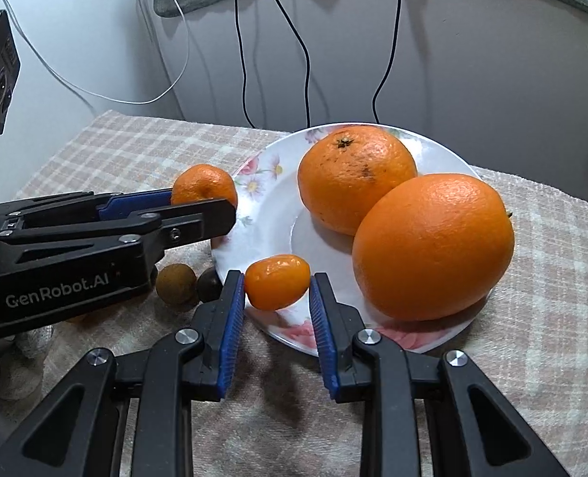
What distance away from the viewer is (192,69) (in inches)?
18.51

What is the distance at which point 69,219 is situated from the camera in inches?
4.81

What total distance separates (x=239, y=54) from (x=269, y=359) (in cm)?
45.8

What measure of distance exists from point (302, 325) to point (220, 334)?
6.1cm

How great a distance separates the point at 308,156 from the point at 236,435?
0.531 ft

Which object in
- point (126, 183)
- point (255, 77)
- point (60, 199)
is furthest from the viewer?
point (255, 77)

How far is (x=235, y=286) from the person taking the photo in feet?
0.358

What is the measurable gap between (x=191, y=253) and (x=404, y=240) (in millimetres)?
149

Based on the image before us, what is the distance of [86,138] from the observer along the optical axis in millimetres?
345

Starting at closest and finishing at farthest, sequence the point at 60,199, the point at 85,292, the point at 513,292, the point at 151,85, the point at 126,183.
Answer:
the point at 85,292 → the point at 60,199 → the point at 513,292 → the point at 126,183 → the point at 151,85

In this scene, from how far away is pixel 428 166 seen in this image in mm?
195

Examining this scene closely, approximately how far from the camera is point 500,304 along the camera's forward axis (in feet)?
0.493

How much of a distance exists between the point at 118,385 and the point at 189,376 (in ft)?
0.068

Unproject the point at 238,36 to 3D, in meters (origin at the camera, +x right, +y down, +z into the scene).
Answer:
(-0.085, -0.321, 0.384)

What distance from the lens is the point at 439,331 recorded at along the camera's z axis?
0.119 metres

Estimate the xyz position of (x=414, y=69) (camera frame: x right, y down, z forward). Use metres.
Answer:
(0.168, -0.222, 0.327)

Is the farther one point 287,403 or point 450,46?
point 450,46

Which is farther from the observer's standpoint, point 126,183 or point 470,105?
point 470,105

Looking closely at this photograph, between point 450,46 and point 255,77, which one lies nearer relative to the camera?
point 450,46

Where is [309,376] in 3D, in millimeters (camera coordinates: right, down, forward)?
(9, 74, 145)

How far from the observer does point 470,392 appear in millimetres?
59

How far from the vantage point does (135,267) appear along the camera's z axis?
0.075 m

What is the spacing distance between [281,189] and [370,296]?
4.27 inches
